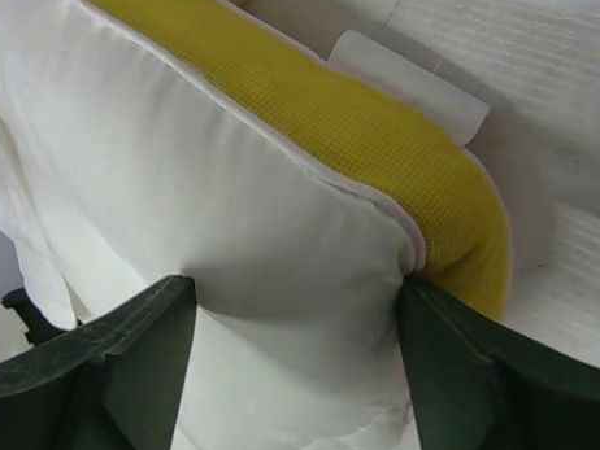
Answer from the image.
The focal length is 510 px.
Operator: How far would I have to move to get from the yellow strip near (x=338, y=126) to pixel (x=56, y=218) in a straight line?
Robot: around 17 centimetres
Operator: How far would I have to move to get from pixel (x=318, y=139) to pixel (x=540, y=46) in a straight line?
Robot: around 6 centimetres
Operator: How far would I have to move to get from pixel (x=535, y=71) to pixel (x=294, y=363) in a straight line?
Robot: around 10 centimetres
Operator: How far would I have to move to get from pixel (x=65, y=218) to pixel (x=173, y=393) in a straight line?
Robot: around 14 centimetres
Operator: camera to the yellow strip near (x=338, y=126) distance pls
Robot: around 13 centimetres
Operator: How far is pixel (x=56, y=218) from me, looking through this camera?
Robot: around 24 centimetres
